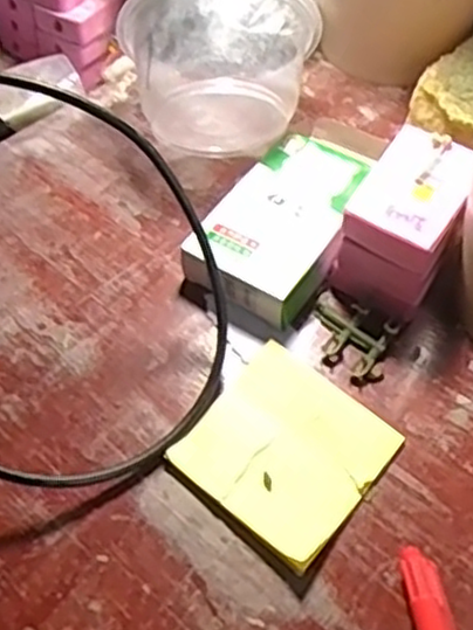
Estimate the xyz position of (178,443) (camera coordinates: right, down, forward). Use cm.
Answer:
(-2.6, 5.5, 36.1)

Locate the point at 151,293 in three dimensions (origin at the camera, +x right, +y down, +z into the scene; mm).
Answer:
(-43, -11, 411)

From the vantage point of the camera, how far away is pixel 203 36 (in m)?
0.39

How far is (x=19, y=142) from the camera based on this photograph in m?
0.47

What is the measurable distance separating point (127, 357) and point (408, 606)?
16.1 centimetres

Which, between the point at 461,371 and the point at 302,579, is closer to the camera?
the point at 302,579

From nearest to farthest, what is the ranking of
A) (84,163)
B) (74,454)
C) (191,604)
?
(191,604) < (74,454) < (84,163)

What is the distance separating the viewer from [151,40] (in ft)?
1.34

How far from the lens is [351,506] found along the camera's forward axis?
0.35 meters

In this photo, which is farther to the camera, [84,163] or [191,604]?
[84,163]

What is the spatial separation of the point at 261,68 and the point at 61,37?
0.565 feet

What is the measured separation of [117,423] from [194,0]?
0.692 ft

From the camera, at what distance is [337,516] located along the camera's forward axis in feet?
1.14

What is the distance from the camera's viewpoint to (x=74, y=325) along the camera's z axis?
0.40 m

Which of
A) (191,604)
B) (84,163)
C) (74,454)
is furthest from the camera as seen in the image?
(84,163)

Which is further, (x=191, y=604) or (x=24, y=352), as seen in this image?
(x=24, y=352)

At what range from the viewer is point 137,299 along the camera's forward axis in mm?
409

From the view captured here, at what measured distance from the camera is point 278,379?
1.256 ft

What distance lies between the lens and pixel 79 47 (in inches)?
19.64

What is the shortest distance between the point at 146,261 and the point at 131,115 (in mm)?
119

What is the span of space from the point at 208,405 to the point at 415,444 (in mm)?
92

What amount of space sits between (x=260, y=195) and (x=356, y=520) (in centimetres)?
16.3

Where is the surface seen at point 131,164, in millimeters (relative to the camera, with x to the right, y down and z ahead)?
(-61, -88, 463)
